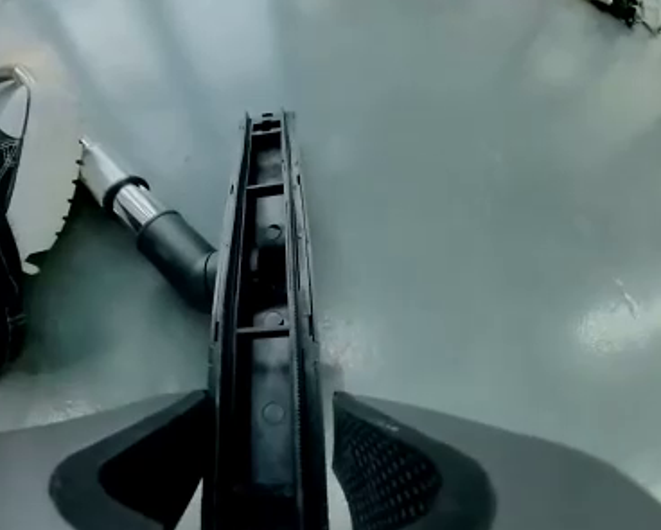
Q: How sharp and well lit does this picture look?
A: It is somewhat soft and hazy, with a cool greenish tint and glossy reflections of light on the surface.
Q: How much farther off is pixel (96, 291) than pixel (254, 164)?
A: Around 3.1 cm.
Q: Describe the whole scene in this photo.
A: A long, narrow black part with raised side rails and crossbars stands between two dark gripper fingers at the bottom of the view. An angled black joint with a shiny metal tube extends from its left side. The surface behind is smooth and grey-green, with a toothed, pale object at the left edge and a small dark item in the top right corner.
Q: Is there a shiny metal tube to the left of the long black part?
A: Yes, there is.
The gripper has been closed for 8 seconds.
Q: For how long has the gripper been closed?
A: It has been closed for 8 seconds.
